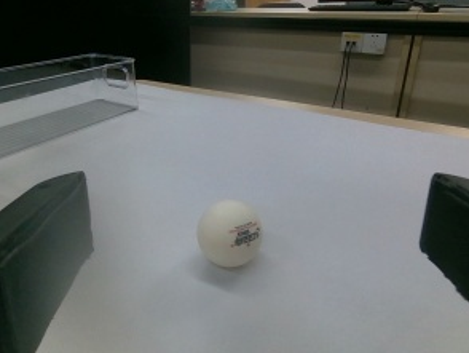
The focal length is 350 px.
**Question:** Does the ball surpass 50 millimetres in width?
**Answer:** No.

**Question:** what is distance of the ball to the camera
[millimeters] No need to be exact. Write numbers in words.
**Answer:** One hundred ninety-eight millimetres.

